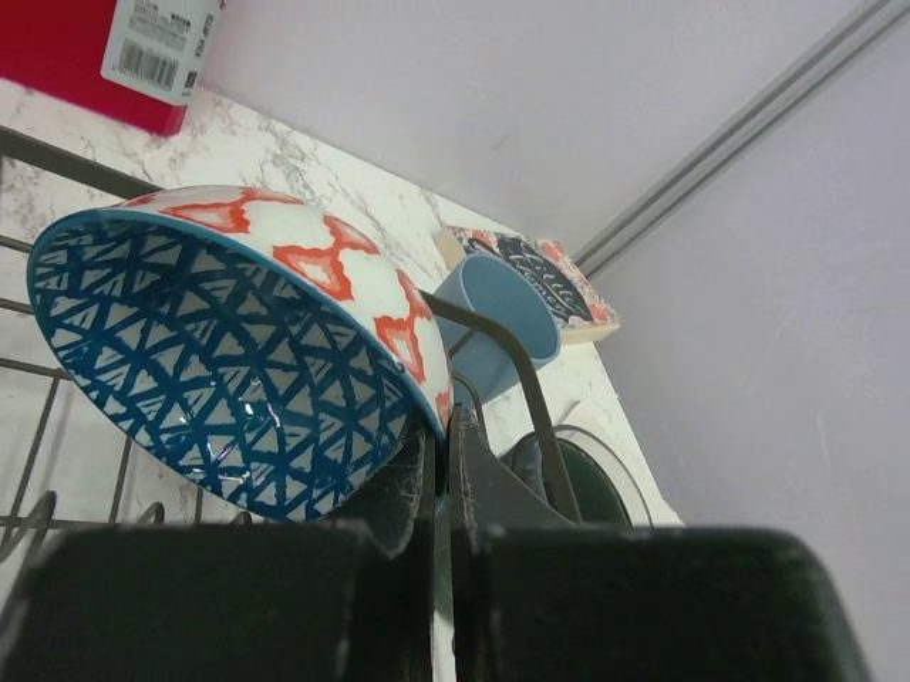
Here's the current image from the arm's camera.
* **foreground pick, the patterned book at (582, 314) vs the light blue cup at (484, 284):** the light blue cup
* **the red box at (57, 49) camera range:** 31.8 cm
